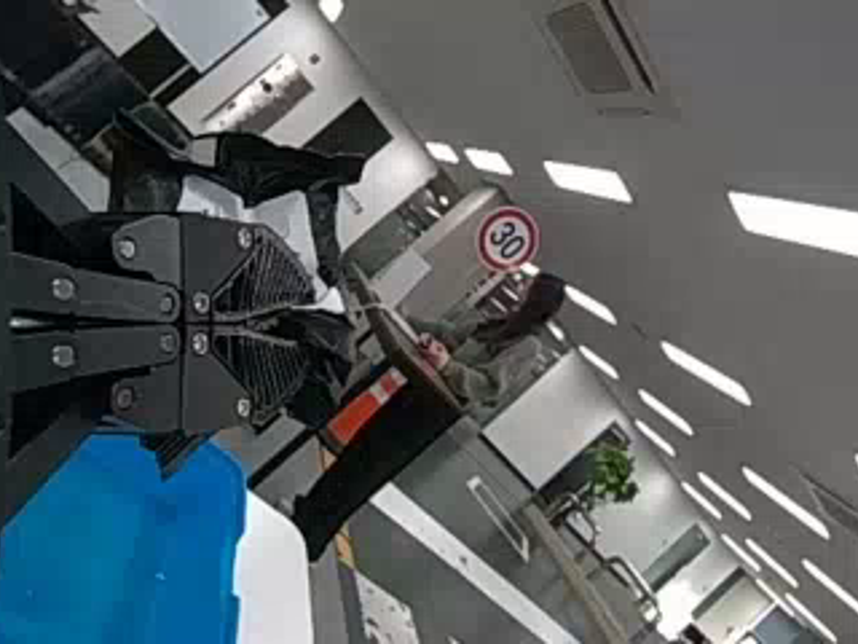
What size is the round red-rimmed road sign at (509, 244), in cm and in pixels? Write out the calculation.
True size ≈ 44.1 cm
Endpoints: (509, 207), (509, 269)
Apparent size = 269 - 207 = 62 px
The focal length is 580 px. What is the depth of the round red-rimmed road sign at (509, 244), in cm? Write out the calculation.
Depth = focal length * true size / apparent size = 580 * 44.1 / 62 = 412.5 cm
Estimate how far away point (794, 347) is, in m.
3.753
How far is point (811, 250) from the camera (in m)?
2.948
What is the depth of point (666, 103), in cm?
302.3
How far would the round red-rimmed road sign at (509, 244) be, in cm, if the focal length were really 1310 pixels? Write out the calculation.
Depth = focal length * true size / apparent size = 1310 * 44.1 / 62 = 931.8 cm
